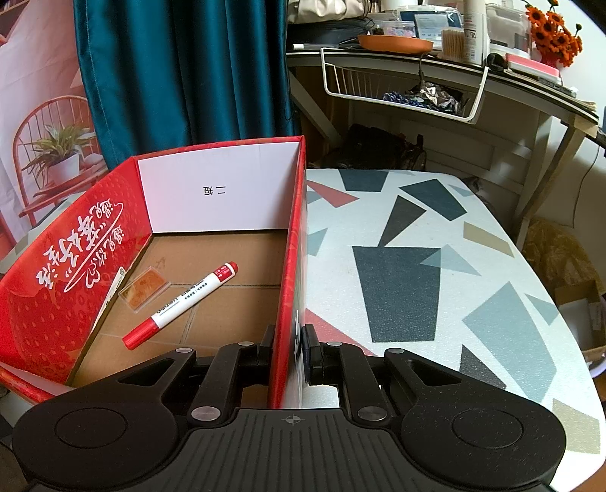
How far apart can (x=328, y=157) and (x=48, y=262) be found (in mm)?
851

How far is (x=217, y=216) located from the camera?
34.5cm

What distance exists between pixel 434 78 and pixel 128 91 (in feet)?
2.12

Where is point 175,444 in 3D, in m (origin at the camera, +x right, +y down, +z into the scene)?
(-0.023, 0.036, 0.045)

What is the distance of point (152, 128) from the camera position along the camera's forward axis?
1.639 ft

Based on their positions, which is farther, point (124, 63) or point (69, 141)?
point (69, 141)

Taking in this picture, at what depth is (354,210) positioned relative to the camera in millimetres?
404

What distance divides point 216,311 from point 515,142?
1.05m

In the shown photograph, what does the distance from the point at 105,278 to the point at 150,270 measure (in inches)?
2.49

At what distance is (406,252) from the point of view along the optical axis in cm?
32.5

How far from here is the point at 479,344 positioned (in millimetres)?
215

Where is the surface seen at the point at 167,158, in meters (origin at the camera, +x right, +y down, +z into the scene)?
(-0.148, -0.132, 0.306)

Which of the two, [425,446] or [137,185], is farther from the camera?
[137,185]

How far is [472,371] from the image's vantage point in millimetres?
196

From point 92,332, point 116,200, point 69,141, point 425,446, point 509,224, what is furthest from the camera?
point 509,224

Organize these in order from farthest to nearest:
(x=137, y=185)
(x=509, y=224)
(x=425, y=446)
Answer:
(x=509, y=224), (x=137, y=185), (x=425, y=446)

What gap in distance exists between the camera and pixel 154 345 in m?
0.23

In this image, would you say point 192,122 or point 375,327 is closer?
point 375,327

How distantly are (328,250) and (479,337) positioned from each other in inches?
7.82

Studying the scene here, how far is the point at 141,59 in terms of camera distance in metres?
0.38

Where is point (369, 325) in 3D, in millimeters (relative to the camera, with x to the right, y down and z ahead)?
(73, 55, 248)

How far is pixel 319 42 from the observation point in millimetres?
543

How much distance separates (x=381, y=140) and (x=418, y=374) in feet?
3.02
